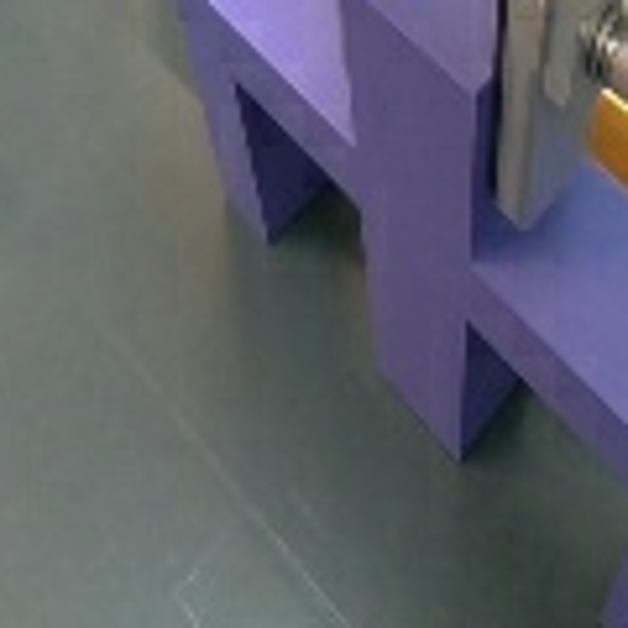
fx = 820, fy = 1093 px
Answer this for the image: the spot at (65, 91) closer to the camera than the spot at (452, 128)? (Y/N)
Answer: N
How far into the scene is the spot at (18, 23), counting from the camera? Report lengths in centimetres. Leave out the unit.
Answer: 28.4
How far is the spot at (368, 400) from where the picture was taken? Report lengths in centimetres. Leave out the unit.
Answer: 21.3
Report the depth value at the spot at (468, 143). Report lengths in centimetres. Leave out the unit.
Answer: 13.2
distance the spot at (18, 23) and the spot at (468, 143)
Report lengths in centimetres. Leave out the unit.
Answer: 20.3
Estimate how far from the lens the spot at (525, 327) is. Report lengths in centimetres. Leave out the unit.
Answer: 14.8
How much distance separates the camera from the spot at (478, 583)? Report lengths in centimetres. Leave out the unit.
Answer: 19.0
